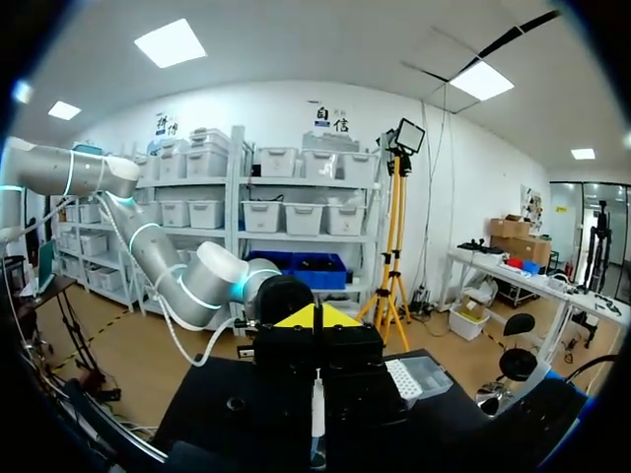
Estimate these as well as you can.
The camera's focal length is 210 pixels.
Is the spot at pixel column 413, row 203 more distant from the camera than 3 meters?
no
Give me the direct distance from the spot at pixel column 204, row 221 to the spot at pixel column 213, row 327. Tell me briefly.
I get 0.91 meters.
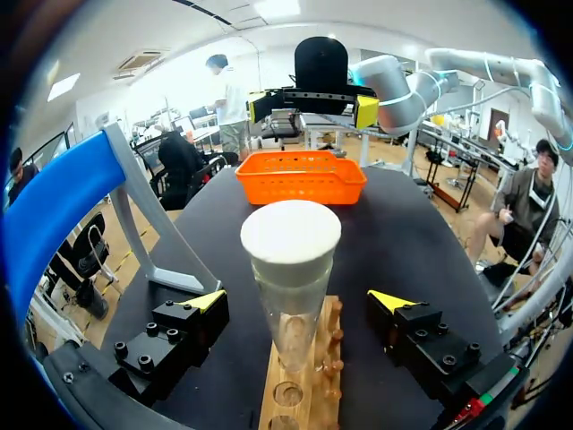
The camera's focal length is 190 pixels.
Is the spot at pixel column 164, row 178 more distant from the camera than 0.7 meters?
yes
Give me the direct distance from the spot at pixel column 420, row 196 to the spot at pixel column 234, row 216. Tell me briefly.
I get 0.51 meters.
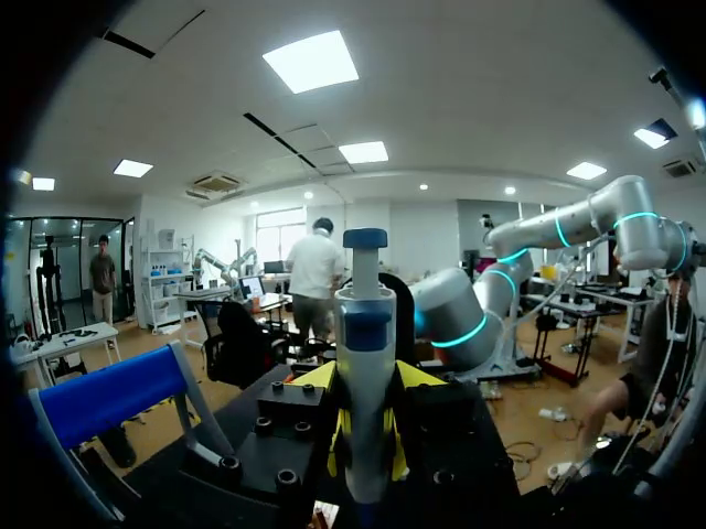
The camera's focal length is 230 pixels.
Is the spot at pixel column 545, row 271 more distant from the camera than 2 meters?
yes
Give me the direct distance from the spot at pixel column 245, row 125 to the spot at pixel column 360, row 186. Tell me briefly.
I get 2.70 meters.
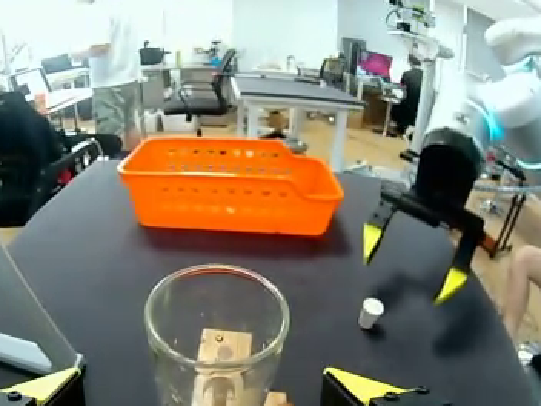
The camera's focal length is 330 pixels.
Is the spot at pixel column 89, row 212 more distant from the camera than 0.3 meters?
yes
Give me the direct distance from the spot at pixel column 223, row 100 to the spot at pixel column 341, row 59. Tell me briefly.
I get 2.98 meters.
